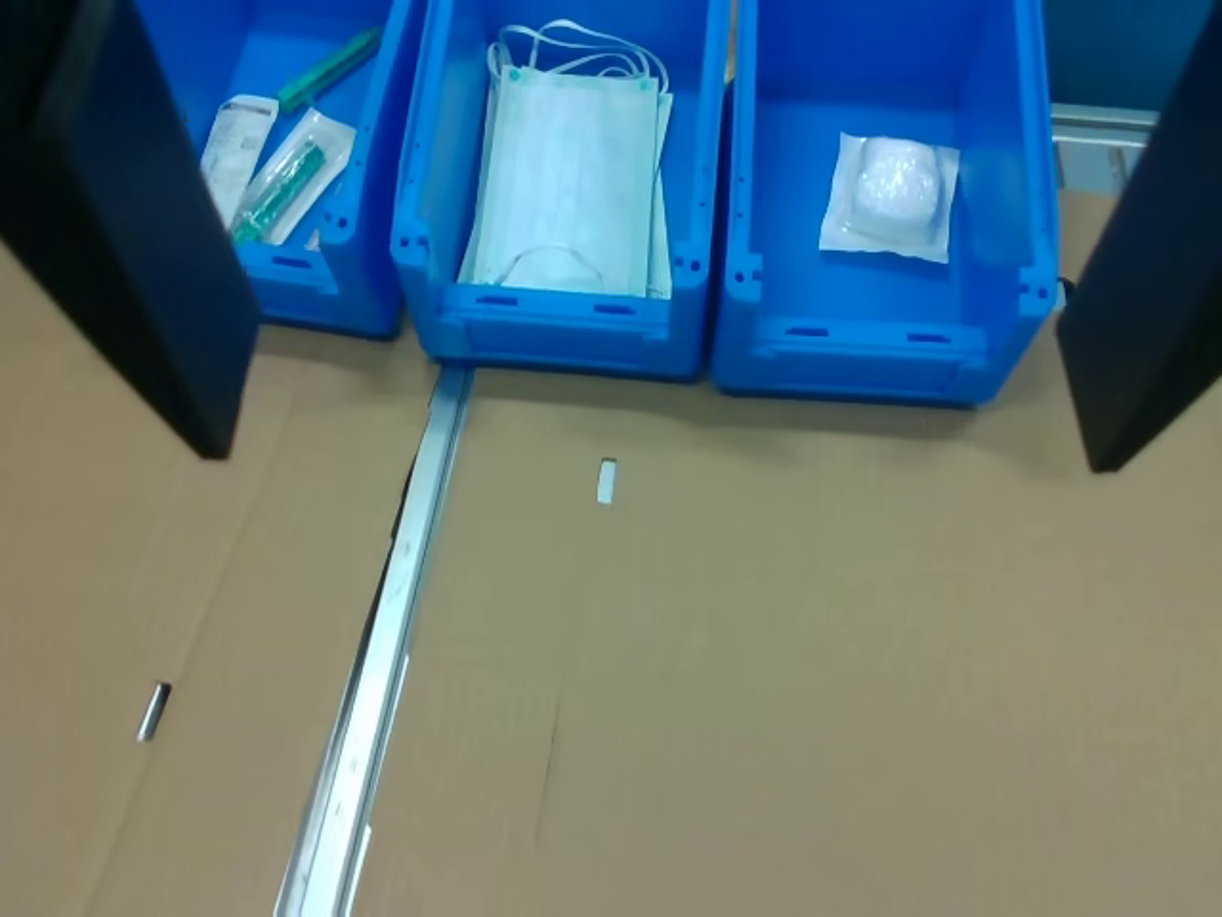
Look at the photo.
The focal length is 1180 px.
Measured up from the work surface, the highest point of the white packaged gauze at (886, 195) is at 5.5 centimetres.
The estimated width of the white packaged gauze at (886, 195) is 6.7 centimetres.
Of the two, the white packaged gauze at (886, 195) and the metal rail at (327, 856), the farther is the white packaged gauze.
